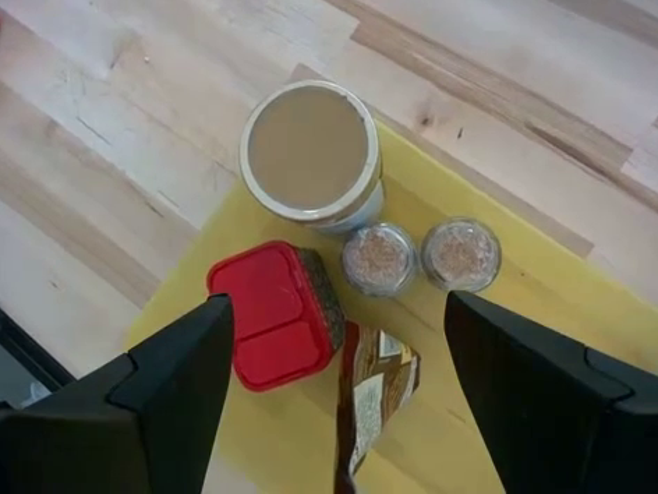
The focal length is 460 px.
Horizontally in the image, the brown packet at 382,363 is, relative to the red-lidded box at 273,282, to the right.
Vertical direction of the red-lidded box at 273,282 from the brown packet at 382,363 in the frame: up
